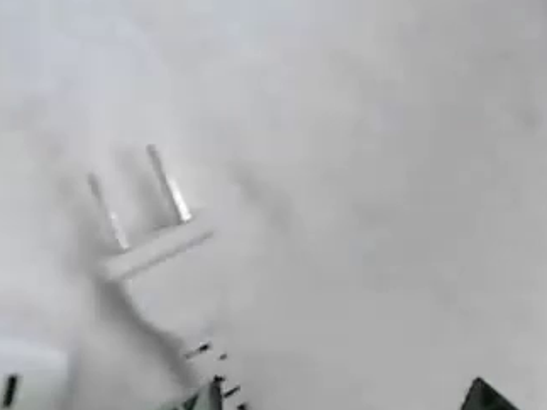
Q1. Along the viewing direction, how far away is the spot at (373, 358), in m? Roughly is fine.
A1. The distance from the camera to the spot at (373, 358) is 0.16 m.

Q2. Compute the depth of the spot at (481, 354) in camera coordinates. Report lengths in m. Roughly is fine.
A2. The camera's distance to the spot at (481, 354) comes out to 0.17 m.

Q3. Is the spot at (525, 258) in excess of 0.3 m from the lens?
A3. No

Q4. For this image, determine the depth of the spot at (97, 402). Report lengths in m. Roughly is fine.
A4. The distance between the lens and the spot at (97, 402) is 0.16 m.

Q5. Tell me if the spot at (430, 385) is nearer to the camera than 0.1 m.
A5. No

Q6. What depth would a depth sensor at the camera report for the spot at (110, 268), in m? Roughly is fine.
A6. Seen from the camera, the spot at (110, 268) lies at a depth of 0.16 m.

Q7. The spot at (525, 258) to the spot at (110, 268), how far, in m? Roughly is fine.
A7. Measured in 3D, the distance from the spot at (525, 258) to the spot at (110, 268) is 0.09 m.

